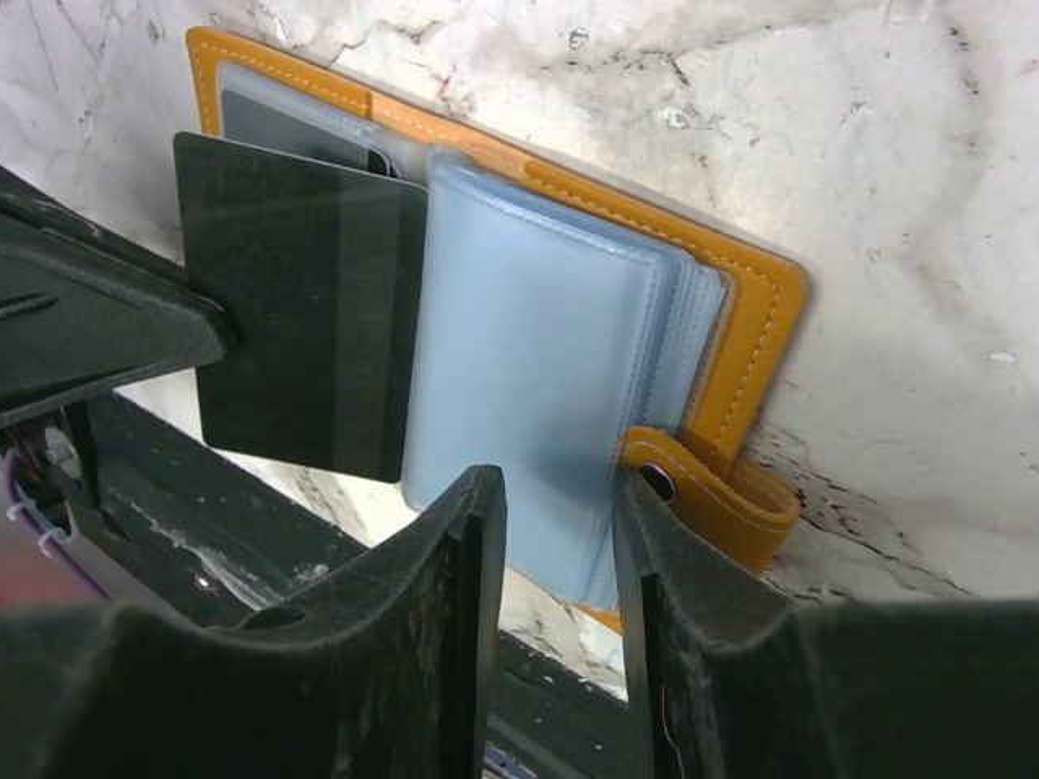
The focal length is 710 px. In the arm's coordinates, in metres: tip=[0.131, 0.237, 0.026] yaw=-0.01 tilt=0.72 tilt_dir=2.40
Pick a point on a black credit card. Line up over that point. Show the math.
Black credit card: at (302, 228)
Where the gripper would land: (570, 473)
Error right in the picture ≈ -0.059 m
Error up in the picture ≈ 0.049 m
Picture right, in the arm's axes = (cos(yaw), sin(yaw)) = (cos(-0.01), sin(-0.01)) = (1.000, -0.010)
Picture up, in the arm's axes = (-sin(yaw), cos(yaw)) = (0.010, 1.000)
Move = error right × picture right + error up × picture up = -0.059 × (1.000, -0.010) + 0.049 × (0.010, 1.000) = (-0.059, 0.050) m
Target = tip + move = (0.131, 0.237) + (-0.059, 0.050) = (0.072, 0.287) m
Distance to move = √((-0.059)² + 0.050²) = 0.077 m
Lined up before the move (within 0.02 m)? 0.077 ≥ 0.02, so no
